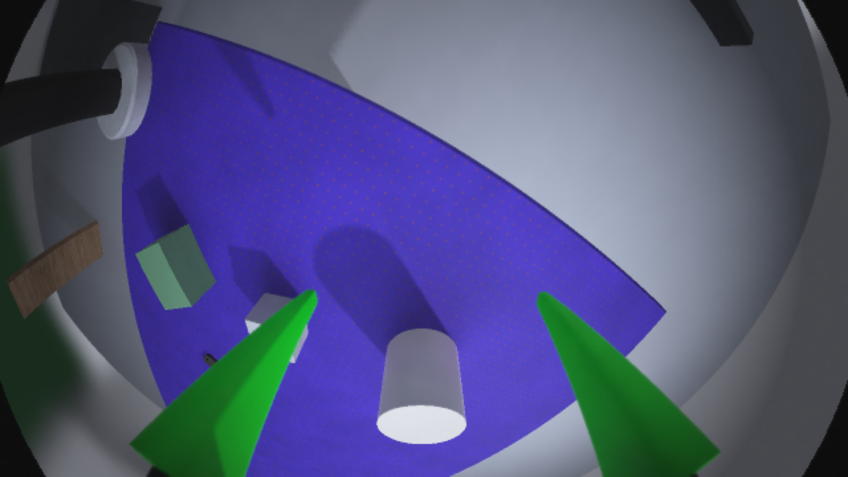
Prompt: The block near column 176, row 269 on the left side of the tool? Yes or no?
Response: Yes.

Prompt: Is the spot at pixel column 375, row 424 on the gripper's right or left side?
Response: Left.

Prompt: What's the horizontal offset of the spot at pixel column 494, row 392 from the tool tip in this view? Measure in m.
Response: Right 0.071 metres.

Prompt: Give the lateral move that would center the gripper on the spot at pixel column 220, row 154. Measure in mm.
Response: Left 147 millimetres.

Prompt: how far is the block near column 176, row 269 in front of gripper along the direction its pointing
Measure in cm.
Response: 3.2 centimetres.

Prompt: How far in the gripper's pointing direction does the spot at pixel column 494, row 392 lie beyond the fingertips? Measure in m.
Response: 0.076 metres.

